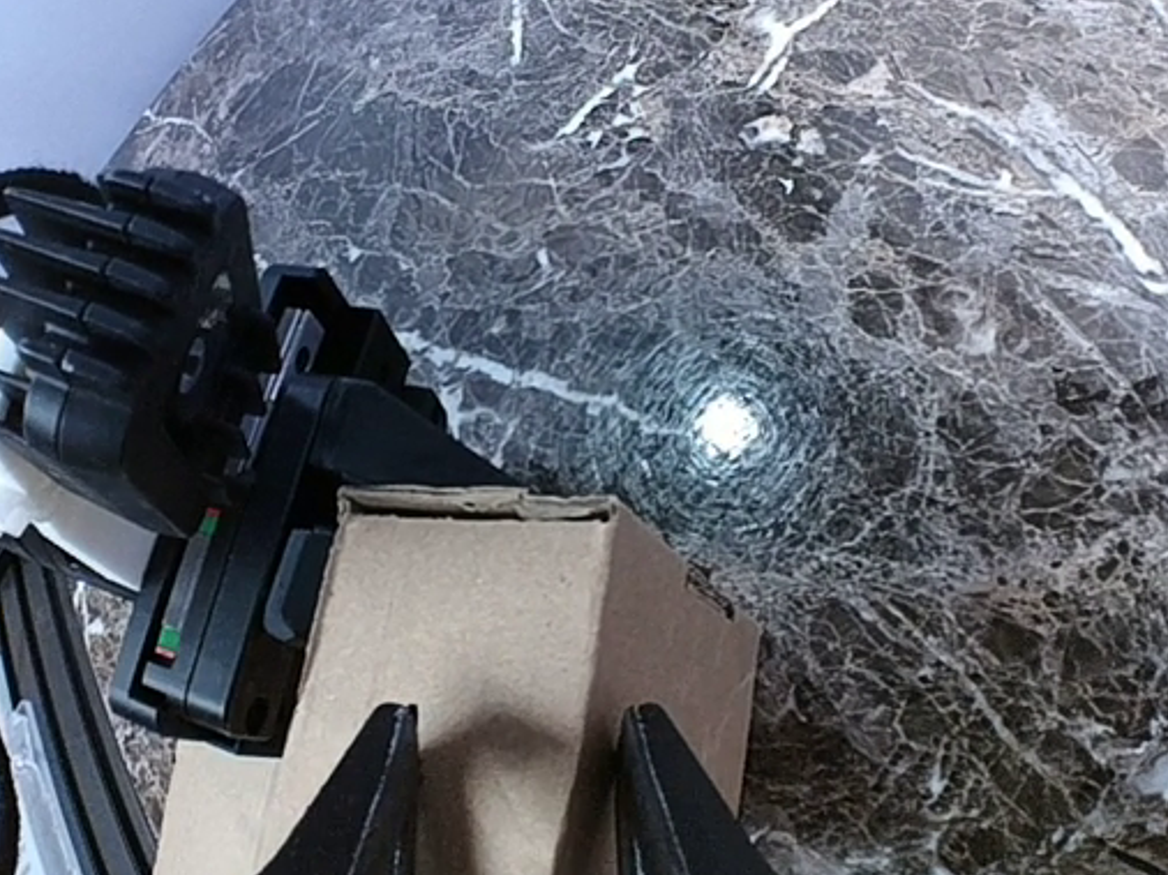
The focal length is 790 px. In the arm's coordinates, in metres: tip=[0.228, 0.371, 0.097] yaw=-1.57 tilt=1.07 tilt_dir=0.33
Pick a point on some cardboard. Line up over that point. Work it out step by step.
Cardboard: pixel (522, 615)
Going straight down, the gripper lands at: (521, 741)
Error right in the image ≈ 0.003 m
Error up in the image ≈ 0.016 m
Image right, in the arm's axes = (cos(yaw), sin(yaw)) = (cos(-1.57), sin(-1.57)) = (0.001, -1.000)
Image up, in the arm's axes = (-sin(yaw), cos(yaw)) = (1.000, 0.001)
Move = error right · image right + error up · image up = 0.003 · (0.001, -1.000) + 0.016 · (1.000, 0.001) = (0.016, -0.003) m
New position = tip + move = (0.228, 0.371) + (0.016, -0.003) = (0.244, 0.368) m
Length of the move = √(0.016² + (-0.003)²) = 0.016 m
Lined up before moving (within 0.02 m)? 0.016 < 0.02, so yes
